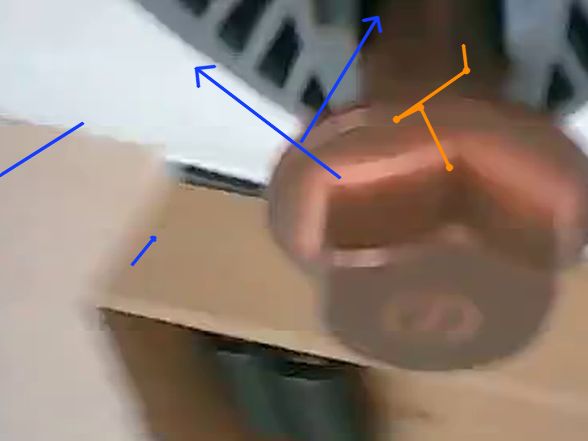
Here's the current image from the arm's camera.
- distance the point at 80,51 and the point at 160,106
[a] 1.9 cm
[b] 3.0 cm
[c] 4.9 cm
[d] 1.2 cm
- c
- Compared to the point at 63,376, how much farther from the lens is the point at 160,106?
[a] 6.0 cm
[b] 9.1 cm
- b
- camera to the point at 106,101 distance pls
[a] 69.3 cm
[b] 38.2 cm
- b
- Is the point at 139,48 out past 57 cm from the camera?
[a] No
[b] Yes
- a
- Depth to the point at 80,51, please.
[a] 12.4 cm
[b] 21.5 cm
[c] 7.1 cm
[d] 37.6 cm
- d
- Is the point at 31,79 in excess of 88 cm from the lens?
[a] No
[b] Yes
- a
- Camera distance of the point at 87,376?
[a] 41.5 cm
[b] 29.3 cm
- b
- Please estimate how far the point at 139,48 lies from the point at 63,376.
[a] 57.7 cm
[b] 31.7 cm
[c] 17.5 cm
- c
